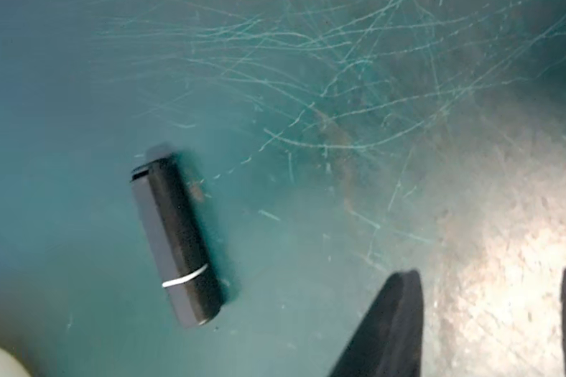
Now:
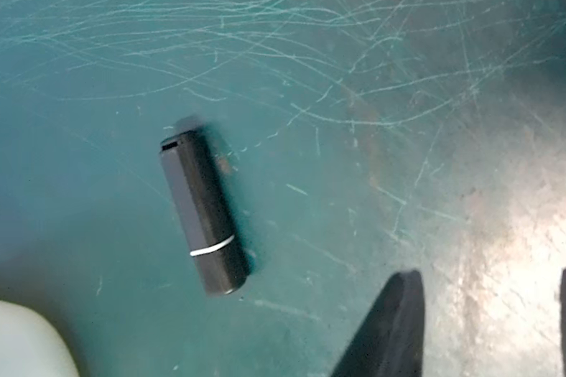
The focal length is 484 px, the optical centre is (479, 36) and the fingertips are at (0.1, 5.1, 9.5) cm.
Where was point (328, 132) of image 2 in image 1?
[301, 157]
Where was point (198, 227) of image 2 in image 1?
[170, 257]
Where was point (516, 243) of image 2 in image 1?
[489, 264]
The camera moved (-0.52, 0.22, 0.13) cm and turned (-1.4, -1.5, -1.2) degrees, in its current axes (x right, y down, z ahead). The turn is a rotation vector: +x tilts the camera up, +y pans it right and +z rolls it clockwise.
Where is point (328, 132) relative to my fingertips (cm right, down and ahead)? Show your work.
Same point in image 1: (301, 157)
Lens distortion: small
Without the rotation = (301, 157) rotated by (1.4, 1.5, 1.2) degrees = (314, 140)
Shift in x = 314 - 328 = -14 px
Pixels from centre = 314 - 479 = -165 px
Depth = (focal length * move right - pixels from centre * move ahead) / shift = (484 * (-0.52) - (-165) * 0.13) / (-14) = (-251.68 - (-21.45)) / (-14) = -230.23 / (-14) = 16.4 cm
Right of the camera ~ -5.2 cm
Down from the camera ~ 3.1 cm
From the fingertips = (right, down, depth) - fingertips = (-5.2, 3.1, 16.4) - (0.1, 5.1, 9.5) = (-5.3, -2.0, 6.9) cm
Would the fingertips close on that exact spot? no
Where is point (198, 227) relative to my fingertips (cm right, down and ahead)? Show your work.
Same point in image 1: (170, 257)
Lens distortion: small
Without the rotation = (170, 257) rotated by (1.4, 1.5, 1.2) degrees = (186, 233)
Shift in x = 186 - 198 = -12 px
Pixels from centre = 186 - 479 = -293 px
Depth = (focal length * move right - pixels from centre * move ahead) / shift = (484 * (-0.52) - (-293) * 0.13) / (-12) = (-251.68 - (-38.09)) / (-12) = -213.59 / (-12) = 17.8 cm
Right of the camera ~ -10.4 cm
Down from the camera ~ 6.6 cm
From the fingertips = (right, down, depth) - fingertips = (-10.4, 6.6, 17.8) - (0.1, 5.1, 9.5) = (-10.5, 1.5, 8.3) cm
Would the fingertips close on that exact spot? no
